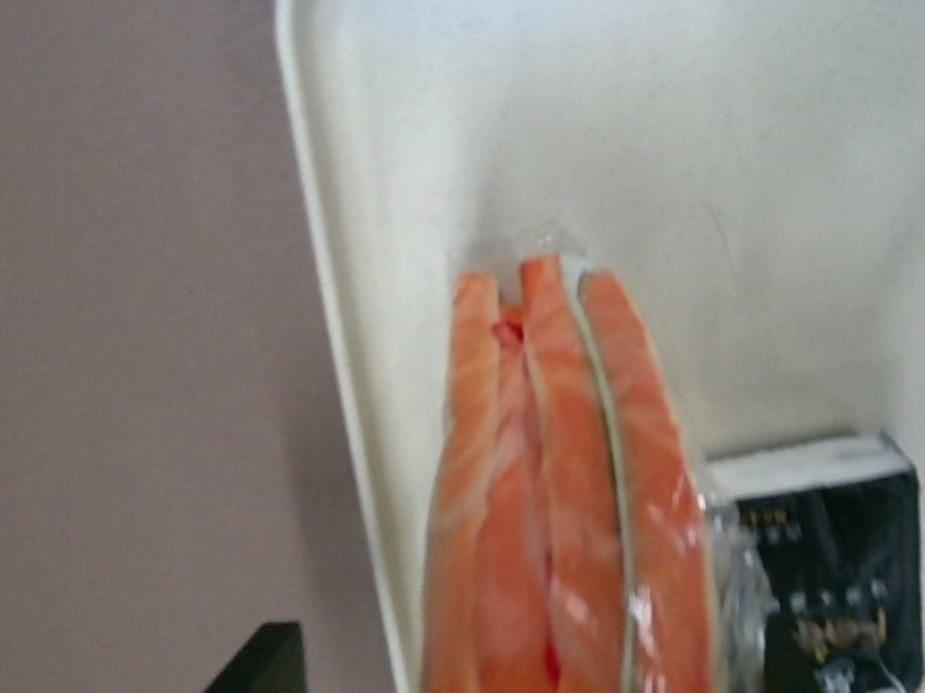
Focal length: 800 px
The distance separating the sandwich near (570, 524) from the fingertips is 3.4 cm.
